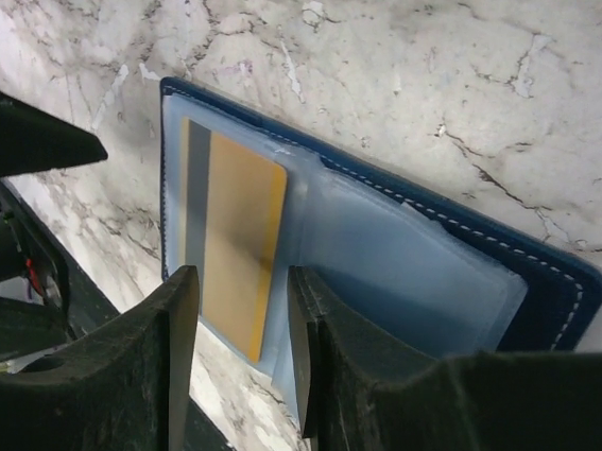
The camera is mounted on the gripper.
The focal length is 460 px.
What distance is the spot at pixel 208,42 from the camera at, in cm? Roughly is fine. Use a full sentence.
The distance between the lens and the spot at pixel 208,42 is 16 centimetres.
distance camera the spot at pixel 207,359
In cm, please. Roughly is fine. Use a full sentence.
From the look of it, the spot at pixel 207,359 is 23 centimetres from the camera.
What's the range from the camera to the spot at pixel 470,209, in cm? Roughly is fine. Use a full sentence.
The scene depth at the spot at pixel 470,209 is 11 centimetres.
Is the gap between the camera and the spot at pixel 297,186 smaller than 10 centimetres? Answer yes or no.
no
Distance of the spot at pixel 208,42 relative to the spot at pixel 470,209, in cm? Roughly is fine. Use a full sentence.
The straight-line distance between the spot at pixel 470,209 and the spot at pixel 208,42 is 11 centimetres.
